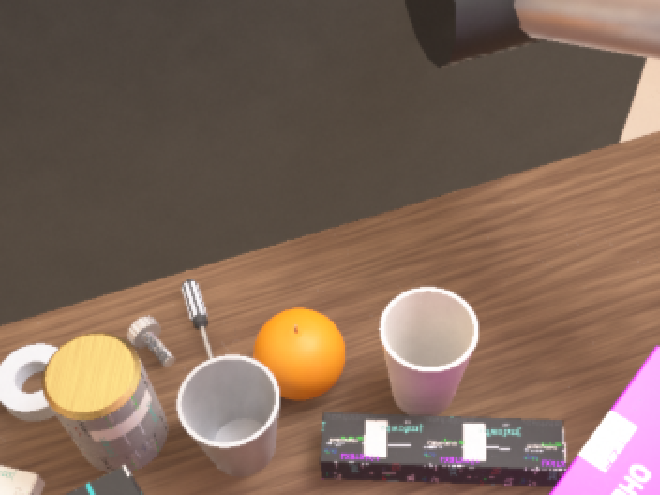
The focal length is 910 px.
the depth at the bolt at (149, 338)?
I'd estimate 31.1 in.

Farther one, the point at (124, 477) or the point at (362, 306)?
The point at (362, 306), I'd say.

Of the point at (621, 115) and the point at (334, 338), is the latter farther from the camera? Answer yes or no.
No.

